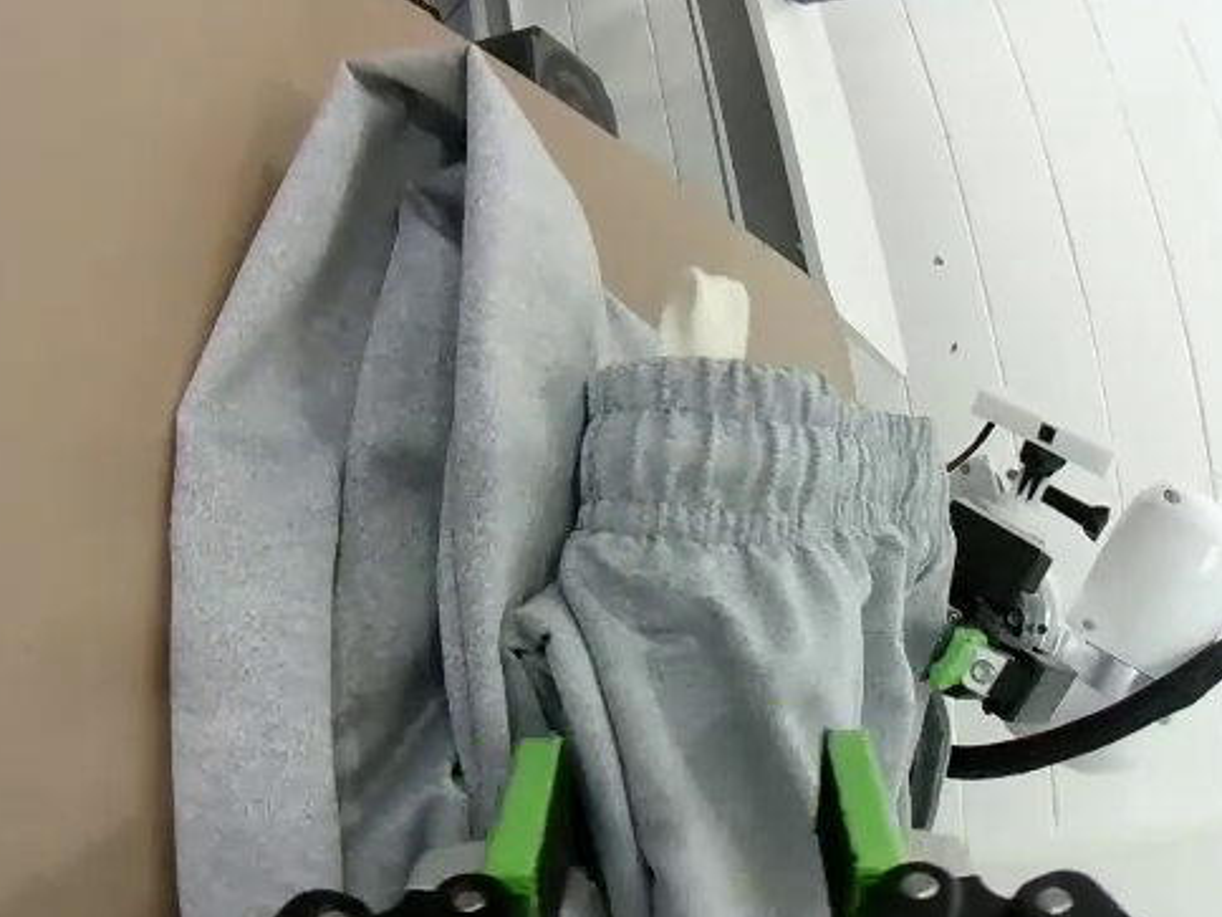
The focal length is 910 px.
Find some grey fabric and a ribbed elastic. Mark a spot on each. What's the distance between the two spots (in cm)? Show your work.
Grey fabric: at (743, 602), depth ≈ 15.0 cm
Ribbed elastic: at (715, 450), depth ≈ 15.7 cm
Gap across the image ≈ 2.6 cm
Depth gap = 15.7 − 15.0 = 0.7 cm
Distance = √(gap across the image² + depth gap²) = √(2.6² + 0.7²) = 2.7 cm
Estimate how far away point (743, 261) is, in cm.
52.4
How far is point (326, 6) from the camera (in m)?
0.212
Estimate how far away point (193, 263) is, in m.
0.164
